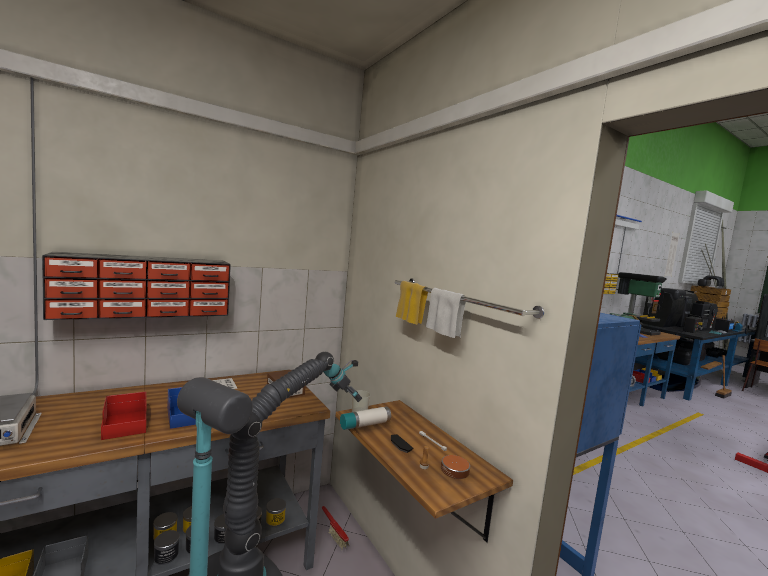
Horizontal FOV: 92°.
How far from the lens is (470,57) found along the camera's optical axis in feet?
4.945

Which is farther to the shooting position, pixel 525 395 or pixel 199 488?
pixel 525 395

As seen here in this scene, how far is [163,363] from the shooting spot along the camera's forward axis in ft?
6.226

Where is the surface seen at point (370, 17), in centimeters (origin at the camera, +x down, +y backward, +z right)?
(-124.6, -170.6, -6.2)

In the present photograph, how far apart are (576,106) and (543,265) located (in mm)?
493

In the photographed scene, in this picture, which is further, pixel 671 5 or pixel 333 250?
pixel 333 250

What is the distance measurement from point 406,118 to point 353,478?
2092 mm

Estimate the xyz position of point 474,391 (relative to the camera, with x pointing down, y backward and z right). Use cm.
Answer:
(40.8, -146.2, 35.7)

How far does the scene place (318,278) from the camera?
7.497ft

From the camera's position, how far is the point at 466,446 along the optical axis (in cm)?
149.3

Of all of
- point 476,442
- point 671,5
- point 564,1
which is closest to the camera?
point 671,5

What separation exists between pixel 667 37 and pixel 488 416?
4.066 ft

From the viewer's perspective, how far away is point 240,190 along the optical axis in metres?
1.971

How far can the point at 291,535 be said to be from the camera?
82.21 inches

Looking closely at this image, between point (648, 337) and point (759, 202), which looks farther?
point (759, 202)

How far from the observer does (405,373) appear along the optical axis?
72.70 inches

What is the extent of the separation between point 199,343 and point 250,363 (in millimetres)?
303

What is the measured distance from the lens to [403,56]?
6.242 feet

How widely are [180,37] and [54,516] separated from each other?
7.643ft

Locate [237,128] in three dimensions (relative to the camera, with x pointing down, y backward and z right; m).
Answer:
(-0.826, -1.918, -0.759)

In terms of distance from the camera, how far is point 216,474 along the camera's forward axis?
2.130m

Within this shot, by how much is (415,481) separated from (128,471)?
41.56 inches

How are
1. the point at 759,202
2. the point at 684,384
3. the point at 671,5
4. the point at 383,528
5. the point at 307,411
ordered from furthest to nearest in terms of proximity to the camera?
1. the point at 759,202
2. the point at 684,384
3. the point at 383,528
4. the point at 307,411
5. the point at 671,5
